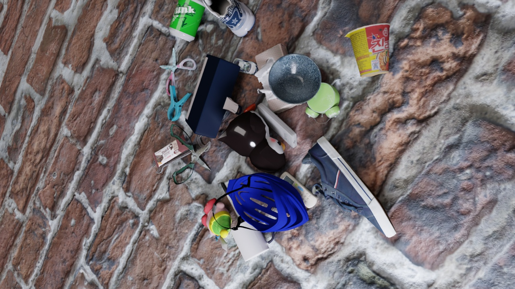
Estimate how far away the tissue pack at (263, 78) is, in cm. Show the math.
Opposite edges: (268, 48), (282, 111)
Real span parallel to the image plane ≈ 18.3 cm
Span in pixels = sqrt((282 - 268)^2 + (111 - 48)^2) = 65 px
Focal length ≈ 370 px
Depth = focal length * real span / span in pixels = 370 * 18.3 / 65 = 104.2 cm
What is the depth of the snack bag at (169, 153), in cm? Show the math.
Opposite edges: (155, 162), (187, 147)
Real span parallel to the image plane ≈ 12.0 cm
Span in pixels = sqrt((187 - 155)^2 + (162 - 147)^2) = 35 px
Depth = focal length * real span / span in pixels = 370 * 12.0 / 35 = 126.9 cm
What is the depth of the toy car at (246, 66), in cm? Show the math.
Opposite edges: (232, 62), (257, 69)
Real span parallel to the image plane ≈ 7.8 cm
Span in pixels = sqrt((257 - 232)^2 + (69 - 62)^2) = 26 px
Depth = focal length * real span / span in pixels = 370 * 7.8 / 26 = 111.0 cm
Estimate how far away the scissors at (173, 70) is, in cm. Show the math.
Opposite edges: (196, 62), (166, 92)
Real span parallel to the image plane ≈ 14.6 cm
Span in pixels = sqrt((196 - 166)^2 + (92 - 62)^2) = 42 px
Depth = focal length * real span / span in pixels = 370 * 14.6 / 42 = 128.6 cm
